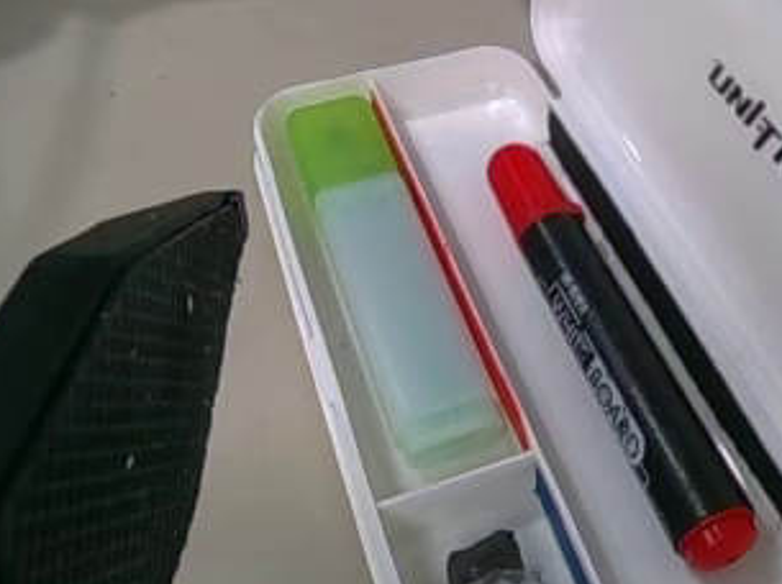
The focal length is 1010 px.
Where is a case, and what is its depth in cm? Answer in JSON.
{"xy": [762, 111], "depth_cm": 23.1}
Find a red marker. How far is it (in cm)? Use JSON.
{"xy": [693, 493], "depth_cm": 21.2}
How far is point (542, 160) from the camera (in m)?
0.299
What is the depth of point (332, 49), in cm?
34.7
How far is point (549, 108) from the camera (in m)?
0.302
